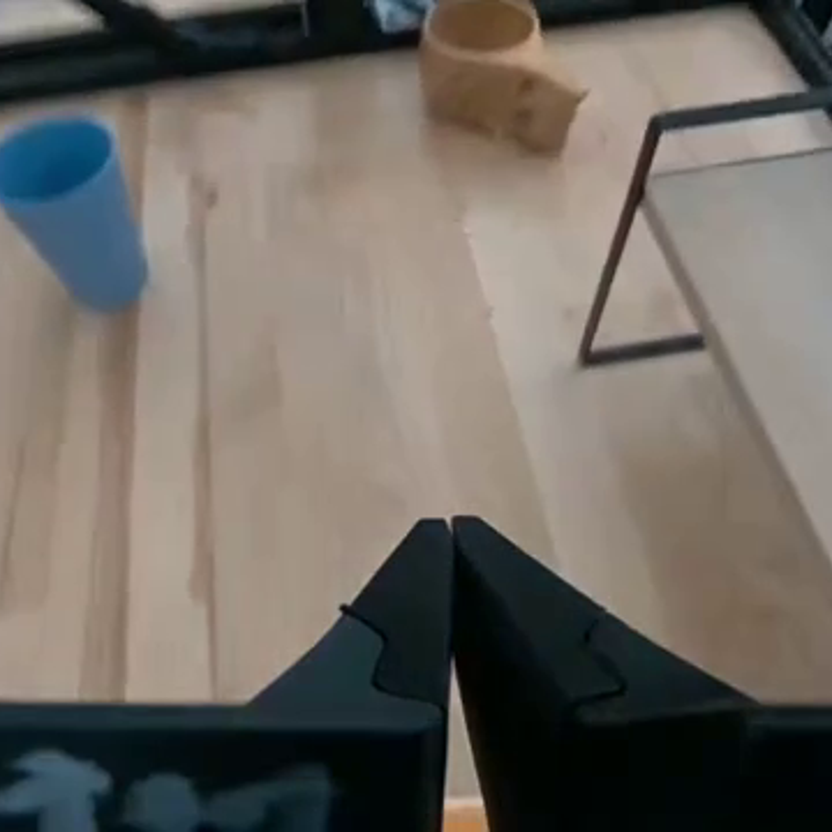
If a reach ended at the blue cup at pixel (x=54, y=174) instead of the wooden mug at pixel (x=495, y=88), which way must the arm go to fix it, right or left?
Right.

A bar sliding in from the left side of the image would reach which one last, the wooden mug at pixel (x=495, y=88) or the blue cup at pixel (x=54, y=174)?
The wooden mug.

